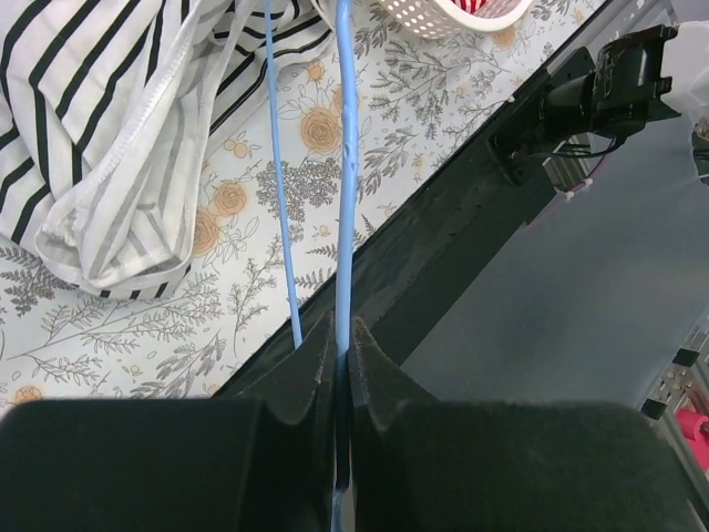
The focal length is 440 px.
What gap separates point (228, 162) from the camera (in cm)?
37.0

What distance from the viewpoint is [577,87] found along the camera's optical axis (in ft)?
1.525

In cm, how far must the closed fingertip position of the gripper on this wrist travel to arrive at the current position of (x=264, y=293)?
25.2

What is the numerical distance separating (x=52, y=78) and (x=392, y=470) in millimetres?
325

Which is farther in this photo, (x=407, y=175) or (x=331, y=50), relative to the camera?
(x=407, y=175)

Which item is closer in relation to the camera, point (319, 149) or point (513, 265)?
point (319, 149)

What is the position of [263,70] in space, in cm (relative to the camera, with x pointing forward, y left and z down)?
(37.6, 7.2, -17.4)

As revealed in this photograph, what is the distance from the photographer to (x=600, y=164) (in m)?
0.576

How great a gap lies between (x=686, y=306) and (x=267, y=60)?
729mm

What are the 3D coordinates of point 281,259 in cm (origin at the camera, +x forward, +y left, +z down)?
(39.7, 5.8, -0.9)

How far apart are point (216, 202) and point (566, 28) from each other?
1.587 ft

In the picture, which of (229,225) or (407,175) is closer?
(229,225)

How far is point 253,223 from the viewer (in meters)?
0.383

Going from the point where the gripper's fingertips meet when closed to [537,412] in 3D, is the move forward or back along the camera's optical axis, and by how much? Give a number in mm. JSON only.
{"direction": "back", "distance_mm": 116}

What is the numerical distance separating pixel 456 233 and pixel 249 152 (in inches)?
9.40

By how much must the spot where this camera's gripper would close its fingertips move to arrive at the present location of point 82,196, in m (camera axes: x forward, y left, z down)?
(0.109, 0.157, -0.062)

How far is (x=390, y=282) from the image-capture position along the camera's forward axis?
447mm

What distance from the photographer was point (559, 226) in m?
0.551

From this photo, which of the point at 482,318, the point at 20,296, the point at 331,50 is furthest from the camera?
the point at 482,318

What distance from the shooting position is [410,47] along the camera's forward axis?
439mm

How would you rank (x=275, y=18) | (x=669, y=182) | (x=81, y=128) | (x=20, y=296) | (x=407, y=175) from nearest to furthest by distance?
(x=81, y=128) → (x=20, y=296) → (x=275, y=18) → (x=407, y=175) → (x=669, y=182)

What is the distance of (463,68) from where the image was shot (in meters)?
0.470

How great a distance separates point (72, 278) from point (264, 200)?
16.3 cm

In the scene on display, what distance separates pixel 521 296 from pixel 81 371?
1.527 ft

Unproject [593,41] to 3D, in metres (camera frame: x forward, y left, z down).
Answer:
(0.556, -0.321, -0.296)

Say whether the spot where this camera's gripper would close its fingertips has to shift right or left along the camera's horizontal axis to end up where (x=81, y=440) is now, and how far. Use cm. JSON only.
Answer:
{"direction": "left", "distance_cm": 1.8}

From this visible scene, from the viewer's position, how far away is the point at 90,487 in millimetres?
29
